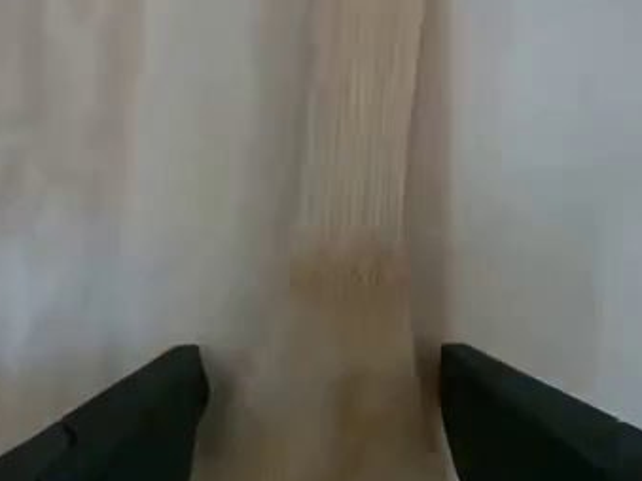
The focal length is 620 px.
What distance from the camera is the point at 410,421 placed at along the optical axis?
0.334ft

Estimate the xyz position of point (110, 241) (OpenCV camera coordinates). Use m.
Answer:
(-0.035, 0.000, 0.100)

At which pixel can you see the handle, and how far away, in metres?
[319, 370], 0.100 metres

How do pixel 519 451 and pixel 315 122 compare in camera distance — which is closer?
pixel 519 451

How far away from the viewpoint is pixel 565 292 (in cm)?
9.8

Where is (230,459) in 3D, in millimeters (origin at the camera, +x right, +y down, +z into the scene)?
(-15, 37, 100)

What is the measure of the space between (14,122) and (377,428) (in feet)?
0.256

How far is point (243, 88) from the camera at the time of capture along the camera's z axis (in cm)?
10.3

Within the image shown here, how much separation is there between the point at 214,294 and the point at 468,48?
0.186ft

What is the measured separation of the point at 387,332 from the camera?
0.332 feet

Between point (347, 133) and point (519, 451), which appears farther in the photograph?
point (347, 133)

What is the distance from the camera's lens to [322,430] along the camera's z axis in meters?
0.100

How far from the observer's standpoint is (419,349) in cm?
10.2

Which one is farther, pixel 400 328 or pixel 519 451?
pixel 400 328

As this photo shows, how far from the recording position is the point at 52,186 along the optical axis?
9.8 cm

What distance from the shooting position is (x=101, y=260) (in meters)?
0.099

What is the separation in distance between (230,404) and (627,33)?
88 mm

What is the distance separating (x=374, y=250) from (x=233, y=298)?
0.024 meters
